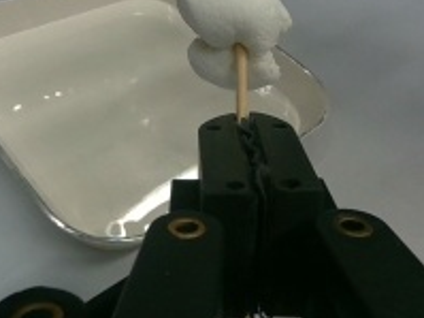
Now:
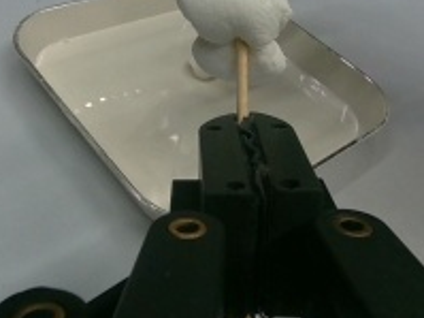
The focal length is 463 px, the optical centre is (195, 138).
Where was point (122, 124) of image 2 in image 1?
[42, 135]
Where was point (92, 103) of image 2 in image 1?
[8, 113]
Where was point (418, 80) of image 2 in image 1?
[367, 69]
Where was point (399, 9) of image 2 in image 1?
out of view
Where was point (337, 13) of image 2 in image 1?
[286, 0]
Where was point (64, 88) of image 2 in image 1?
out of view
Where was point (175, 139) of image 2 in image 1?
[99, 149]
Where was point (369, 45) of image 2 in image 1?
[318, 34]
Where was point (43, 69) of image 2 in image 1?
out of view
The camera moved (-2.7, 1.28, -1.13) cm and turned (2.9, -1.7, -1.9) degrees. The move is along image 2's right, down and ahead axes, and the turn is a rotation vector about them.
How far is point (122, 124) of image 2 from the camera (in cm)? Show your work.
In image 1: (42, 135)
Lens distortion: small
Without the rotation = (42, 135) rotated by (-2.9, 1.7, 1.9) degrees = (57, 154)
Parallax in x = 57 - 122 = -65 px
Pixels from centre = 57 - 195 = -138 px
Depth = (focal length * move right - pixels from centre * move ahead) / parallax = (463 * (-2.7) - (-138) * (-1.13)) / (-65) = (-1250.1 - 155.94) / (-65) = -1406.04 / (-65) = 21.6 cm
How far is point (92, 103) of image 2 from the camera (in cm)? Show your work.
In image 1: (8, 113)
Lens distortion: small
Without the rotation = (8, 113) rotated by (-2.9, 1.7, 1.9) degrees = (25, 131)
Parallax in x = 25 - 92 = -67 px
Pixels from centre = 25 - 195 = -170 px
Depth = (focal length * move right - pixels from centre * move ahead) / parallax = (463 * (-2.7) - (-170) * (-1.13)) / (-67) = (-1250.1 - 192.1) / (-67) = -1442.2 / (-67) = 21.5 cm
